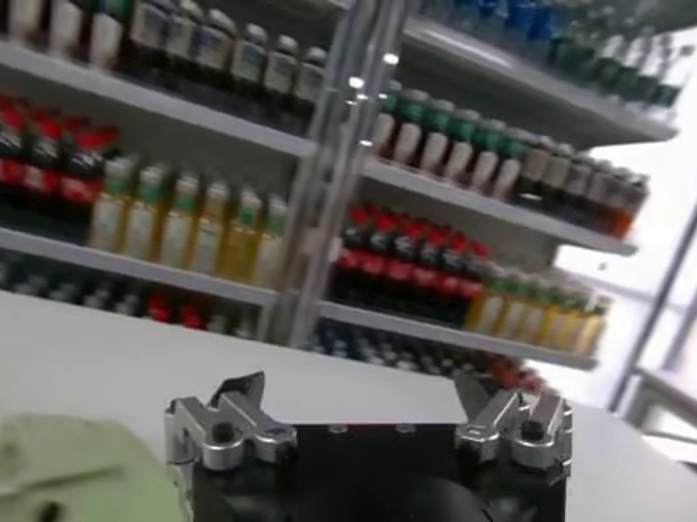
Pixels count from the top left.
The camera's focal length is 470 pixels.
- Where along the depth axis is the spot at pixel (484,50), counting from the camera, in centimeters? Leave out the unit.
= 117.2
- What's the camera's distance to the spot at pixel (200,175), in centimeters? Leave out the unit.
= 118.2
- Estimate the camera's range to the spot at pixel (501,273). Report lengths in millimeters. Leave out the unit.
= 1263
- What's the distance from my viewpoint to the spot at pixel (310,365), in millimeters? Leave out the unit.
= 606
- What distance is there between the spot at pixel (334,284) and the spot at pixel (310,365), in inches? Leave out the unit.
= 21.8
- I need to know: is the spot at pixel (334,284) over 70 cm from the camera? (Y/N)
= Y
